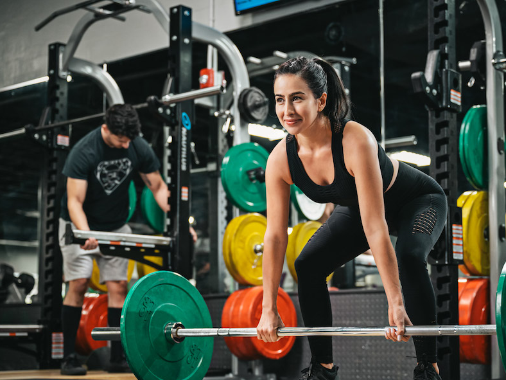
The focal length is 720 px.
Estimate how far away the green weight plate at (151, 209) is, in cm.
489.8
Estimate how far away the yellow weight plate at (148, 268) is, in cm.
523.0
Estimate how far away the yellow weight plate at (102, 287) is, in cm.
526.6
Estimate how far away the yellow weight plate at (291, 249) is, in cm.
426.2
